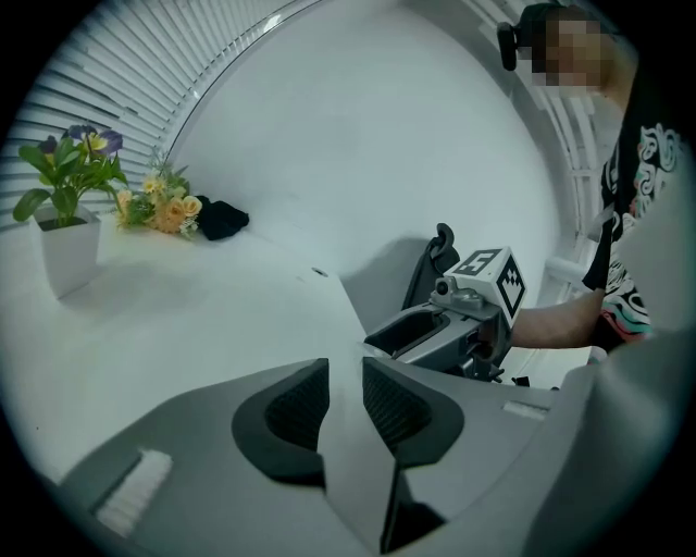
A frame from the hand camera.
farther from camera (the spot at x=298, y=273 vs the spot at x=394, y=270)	spot at x=394, y=270
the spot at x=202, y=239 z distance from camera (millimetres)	300
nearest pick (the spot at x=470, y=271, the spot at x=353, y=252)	spot at x=470, y=271
